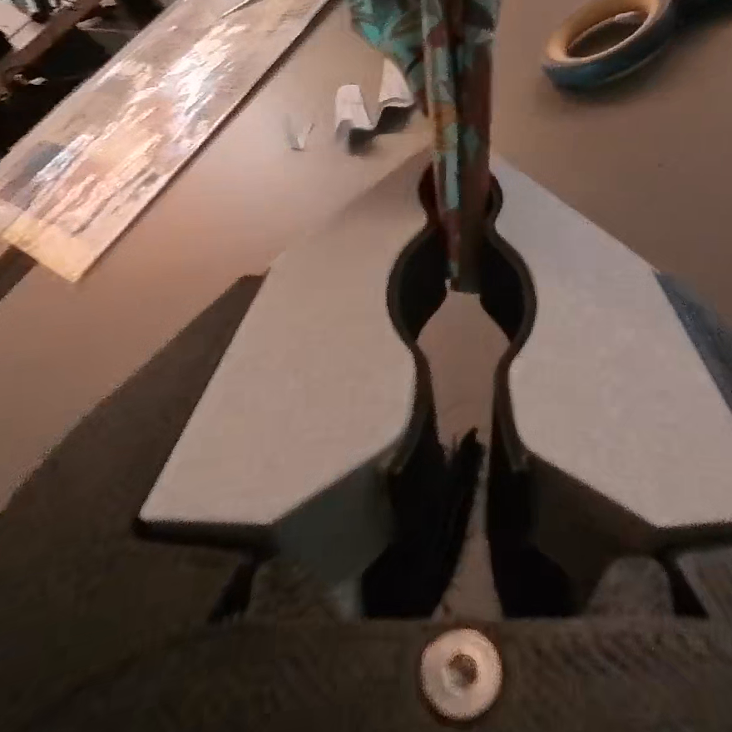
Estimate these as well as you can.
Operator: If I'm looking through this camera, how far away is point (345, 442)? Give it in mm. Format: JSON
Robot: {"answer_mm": 77}
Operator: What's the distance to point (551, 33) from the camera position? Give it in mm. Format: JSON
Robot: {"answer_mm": 257}
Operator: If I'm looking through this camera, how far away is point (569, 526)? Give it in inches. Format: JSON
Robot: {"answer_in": 2.8}
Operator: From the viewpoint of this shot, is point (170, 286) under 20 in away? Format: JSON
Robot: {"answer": true}
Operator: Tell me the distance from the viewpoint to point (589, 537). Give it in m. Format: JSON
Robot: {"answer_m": 0.071}
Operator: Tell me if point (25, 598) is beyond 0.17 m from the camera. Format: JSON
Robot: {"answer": false}
